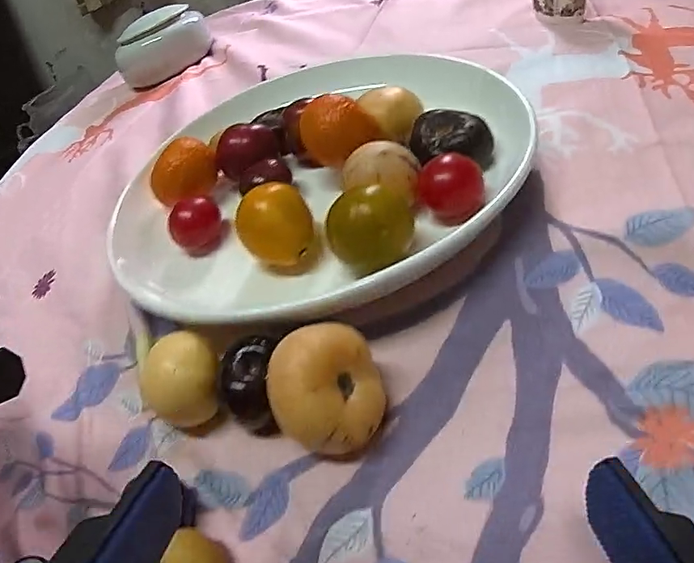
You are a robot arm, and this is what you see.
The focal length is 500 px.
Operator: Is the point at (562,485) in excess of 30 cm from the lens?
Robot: no
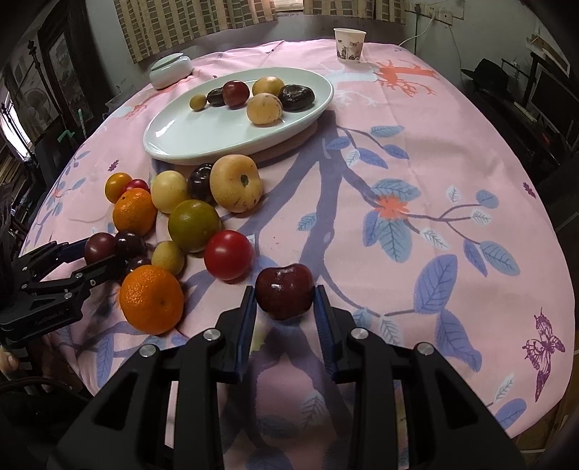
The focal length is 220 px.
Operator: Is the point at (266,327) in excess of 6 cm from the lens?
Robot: yes
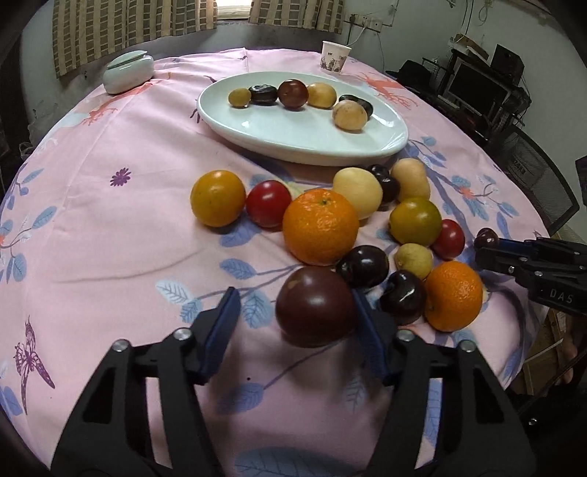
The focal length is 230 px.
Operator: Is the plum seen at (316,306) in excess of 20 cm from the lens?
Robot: no
